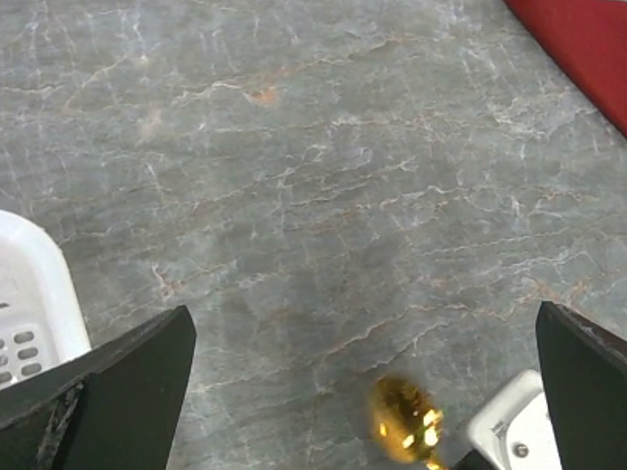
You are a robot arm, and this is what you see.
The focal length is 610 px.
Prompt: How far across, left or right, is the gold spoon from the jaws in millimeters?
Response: right by 26

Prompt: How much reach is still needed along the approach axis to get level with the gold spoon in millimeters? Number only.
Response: 74

